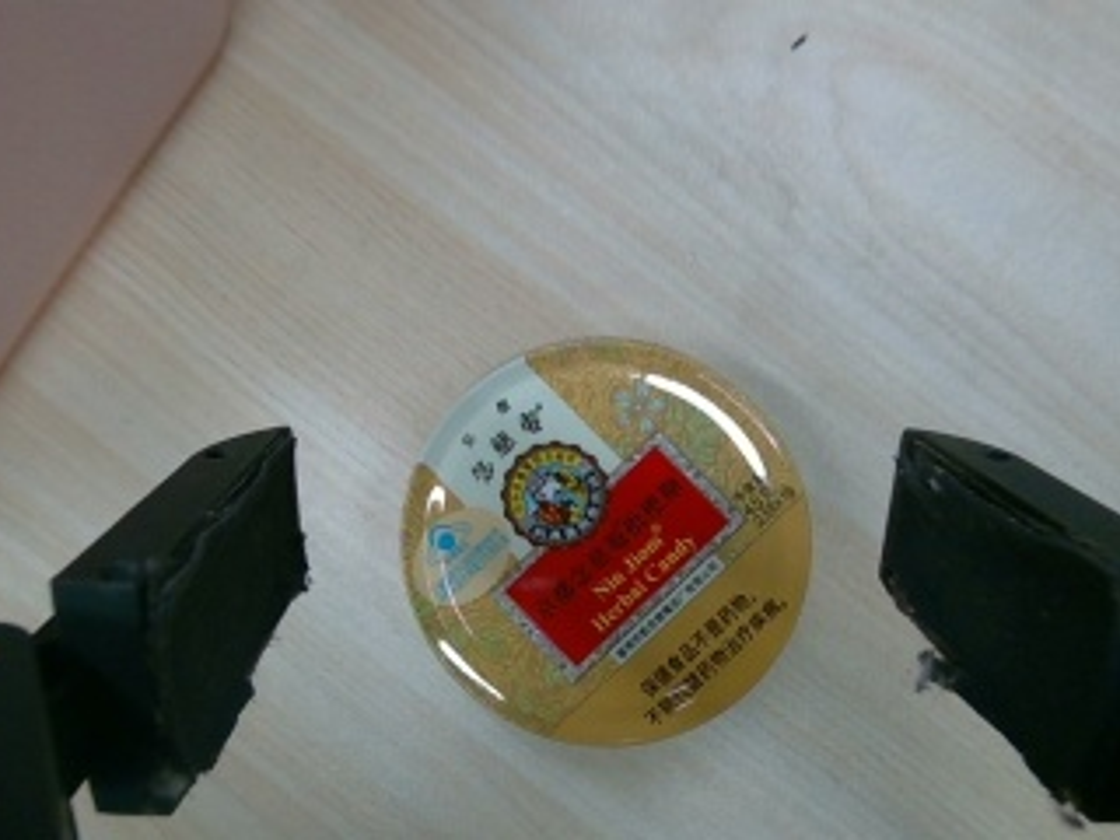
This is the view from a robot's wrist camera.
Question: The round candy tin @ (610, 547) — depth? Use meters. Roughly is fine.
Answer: Depth: 0.13 m.

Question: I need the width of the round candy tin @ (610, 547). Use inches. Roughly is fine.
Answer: Approximately 3 in.

